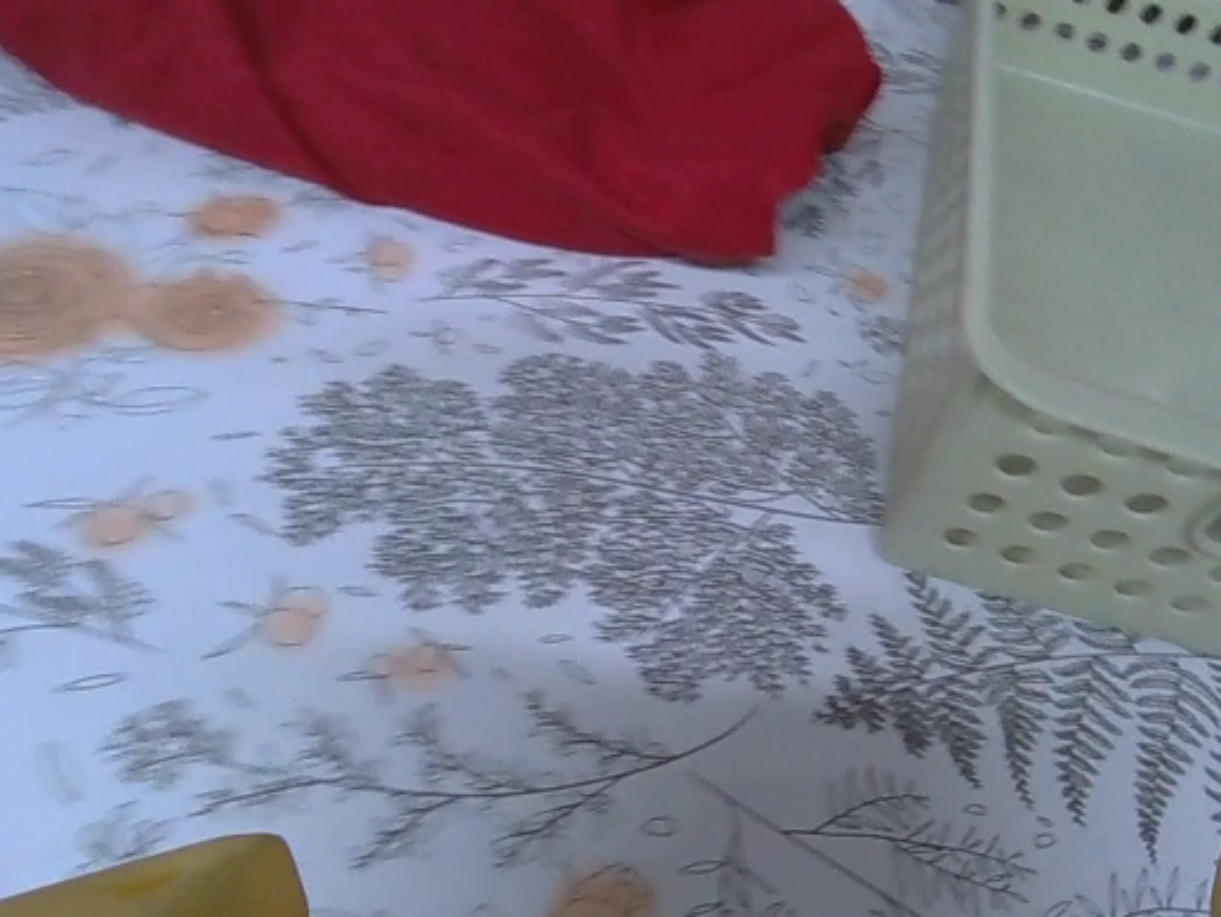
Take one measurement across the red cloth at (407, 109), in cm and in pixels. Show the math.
Physical span: about 22.5 cm
Edge pixels: (109, 109), (863, 109)
Span in the image = 863 - 109 = 754 px
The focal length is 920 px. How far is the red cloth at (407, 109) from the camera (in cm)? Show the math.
Distance from the camera = focal length * physical span / span in the image = 920 * 22.5 / 754 = 27.5 cm
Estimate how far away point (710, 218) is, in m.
0.263
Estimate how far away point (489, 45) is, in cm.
25.5
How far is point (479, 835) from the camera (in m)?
0.184
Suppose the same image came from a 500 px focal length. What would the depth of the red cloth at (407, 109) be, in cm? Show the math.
Distance from the camera = focal length * physical span / span in the image = 500 * 22.5 / 754 = 14.9 cm
